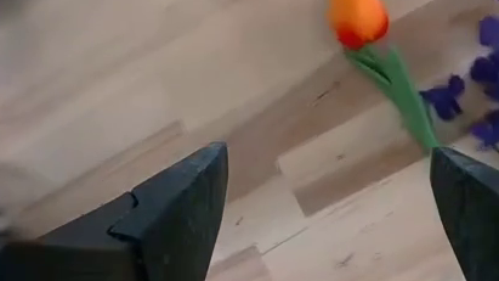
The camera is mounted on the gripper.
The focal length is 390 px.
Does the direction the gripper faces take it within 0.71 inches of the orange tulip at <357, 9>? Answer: no
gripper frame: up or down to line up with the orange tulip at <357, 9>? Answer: up
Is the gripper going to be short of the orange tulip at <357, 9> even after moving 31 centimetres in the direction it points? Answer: no
